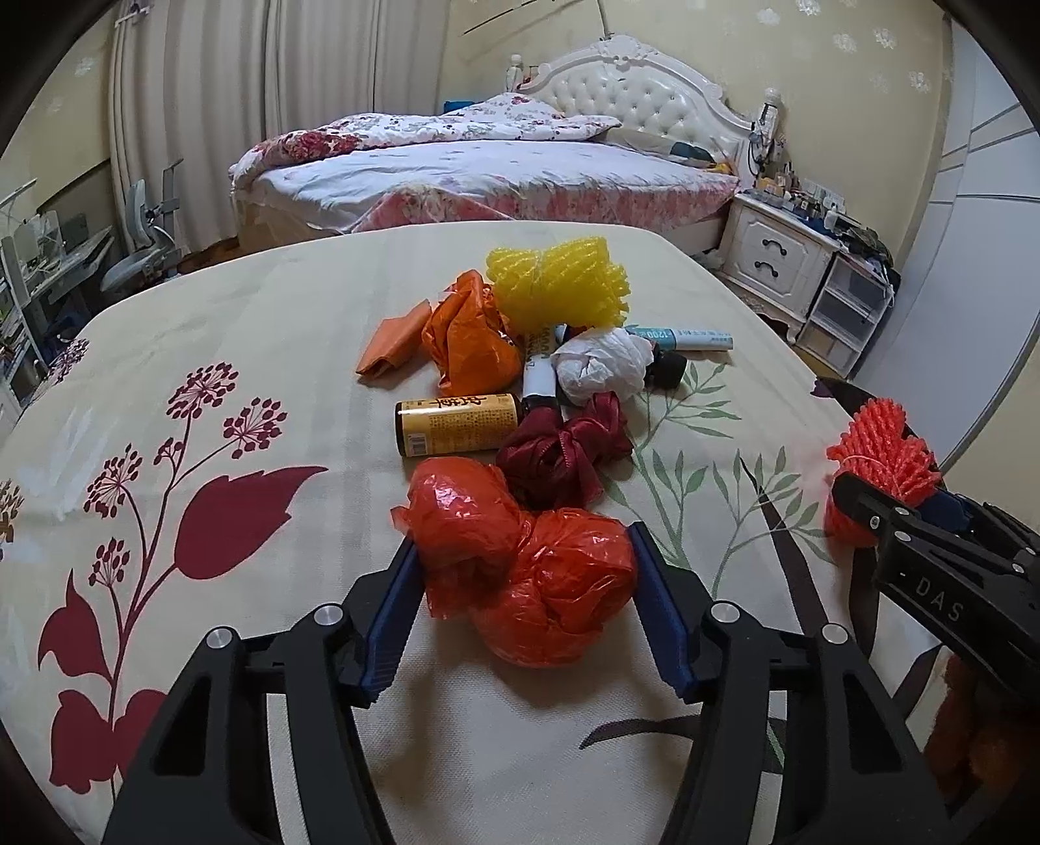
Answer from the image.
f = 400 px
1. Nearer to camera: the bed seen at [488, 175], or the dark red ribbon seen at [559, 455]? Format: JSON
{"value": "dark red ribbon"}
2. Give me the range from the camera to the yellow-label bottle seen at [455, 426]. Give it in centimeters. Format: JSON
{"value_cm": 16.0}
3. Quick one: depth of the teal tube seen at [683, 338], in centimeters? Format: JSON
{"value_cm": 23.9}
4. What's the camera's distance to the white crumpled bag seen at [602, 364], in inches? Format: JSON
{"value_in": 7.2}
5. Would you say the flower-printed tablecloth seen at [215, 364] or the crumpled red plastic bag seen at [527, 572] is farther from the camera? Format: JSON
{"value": "flower-printed tablecloth"}
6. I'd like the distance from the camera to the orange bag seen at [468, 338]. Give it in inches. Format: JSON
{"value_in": 6.9}
